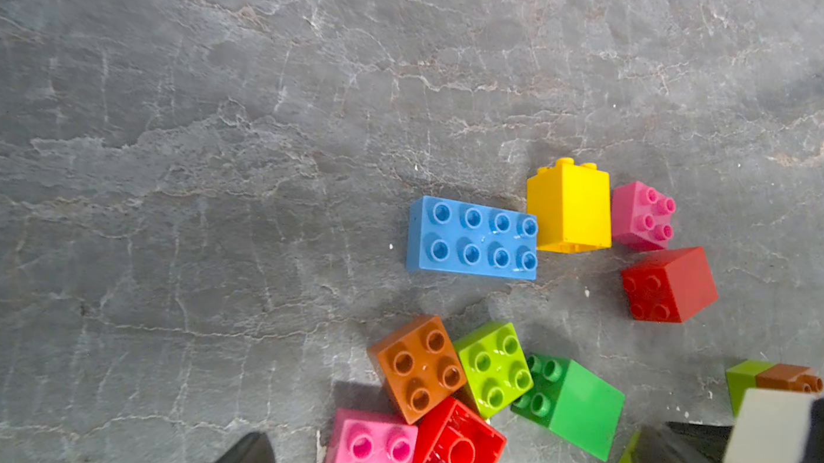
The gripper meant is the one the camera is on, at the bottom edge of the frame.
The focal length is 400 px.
<question>does the blue long brick seen at column 473, row 238 fall within 5.3 centimeters of gripper tips
True or false?</question>
<answer>false</answer>
